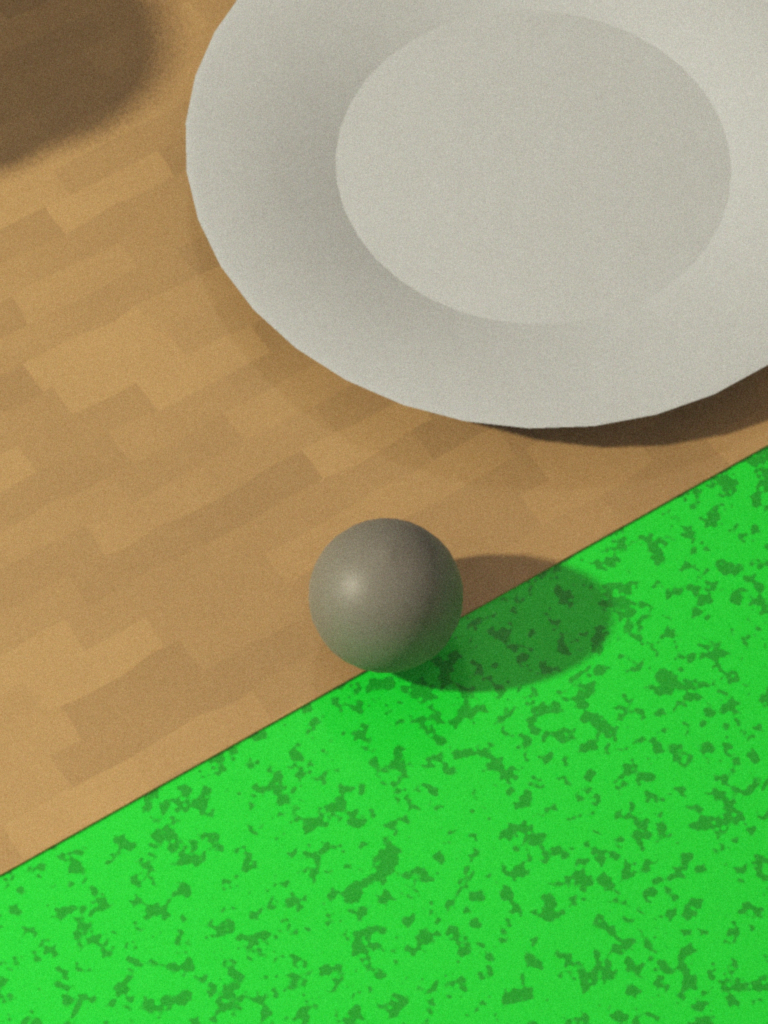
Which is the closer of the two, the ball @ (385,595) or the spot at pixel (730,45)? Use a full sentence.
Between the ball @ (385,595) and the spot at pixel (730,45), the lens is nearest to the ball @ (385,595).

Guess how far the spot at pixel (341,590) is from the lens. Use a full sentence.
The z-distance from the camera to the spot at pixel (341,590) is 88.7 centimetres.

What's the distance from my viewpoint to the spot at pixel (334,125)? Use a full sentence.
The spot at pixel (334,125) lies at roughly 101.3 centimetres from the camera.

How far from the camera would you say the spot at pixel (693,57) is? Use a full sentence.
Judging by eye, the spot at pixel (693,57) is 102.7 centimetres from the camera.

The spot at pixel (333,194) — depth? Use a full sentence.
The spot at pixel (333,194) is at a depth of 99.9 centimetres.

